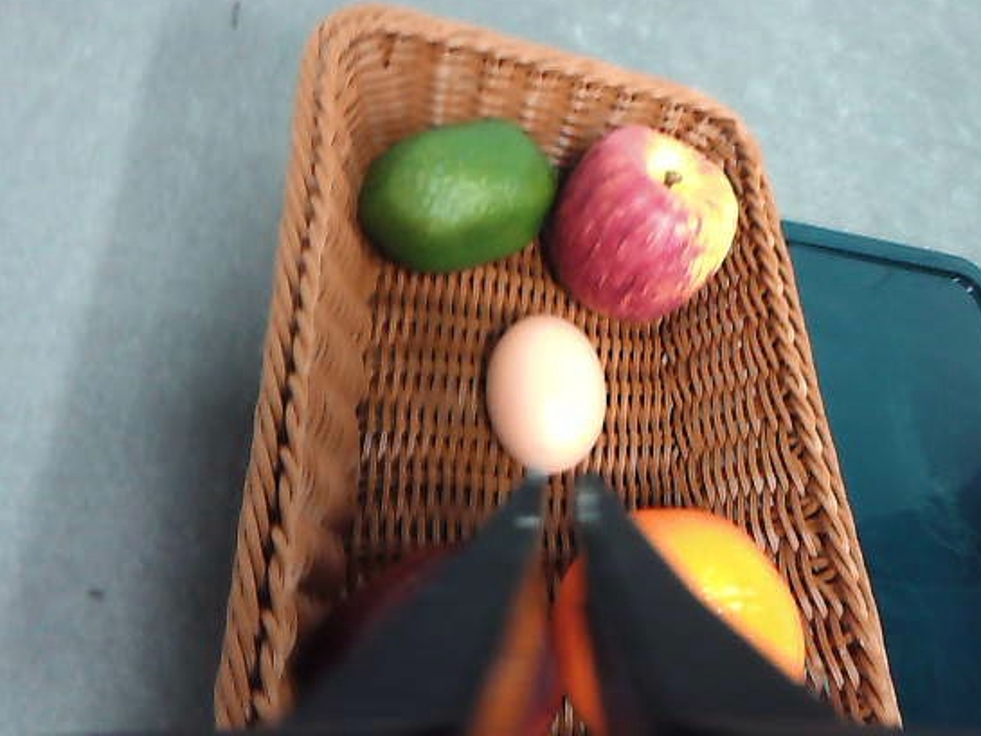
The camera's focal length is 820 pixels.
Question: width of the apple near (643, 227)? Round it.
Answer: 7 cm

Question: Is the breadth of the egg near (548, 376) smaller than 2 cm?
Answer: Nope

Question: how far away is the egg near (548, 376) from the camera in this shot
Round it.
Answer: 28 cm

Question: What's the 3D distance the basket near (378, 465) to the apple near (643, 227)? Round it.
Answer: 13 cm

